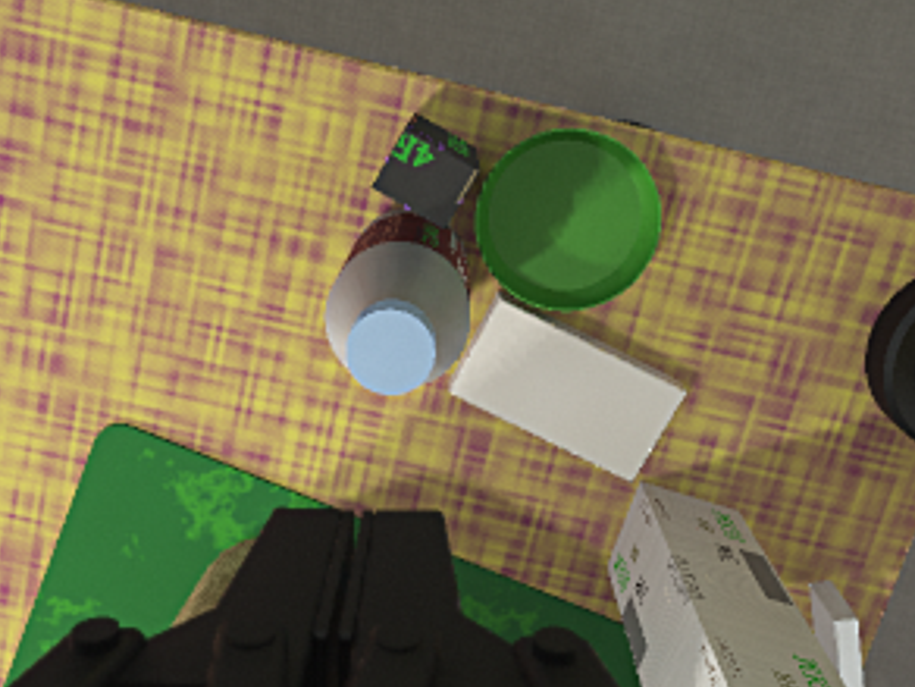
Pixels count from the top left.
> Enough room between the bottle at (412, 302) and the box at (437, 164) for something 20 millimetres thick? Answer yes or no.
No.
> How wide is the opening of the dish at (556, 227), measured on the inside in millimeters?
80
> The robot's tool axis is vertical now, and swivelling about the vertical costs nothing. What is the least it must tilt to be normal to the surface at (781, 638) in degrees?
90
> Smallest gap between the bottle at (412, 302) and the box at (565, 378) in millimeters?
15
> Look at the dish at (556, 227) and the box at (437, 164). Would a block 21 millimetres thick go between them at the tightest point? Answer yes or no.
No.
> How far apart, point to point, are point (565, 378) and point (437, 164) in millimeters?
140
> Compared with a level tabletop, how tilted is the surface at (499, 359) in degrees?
0
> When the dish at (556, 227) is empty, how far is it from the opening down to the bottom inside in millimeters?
13
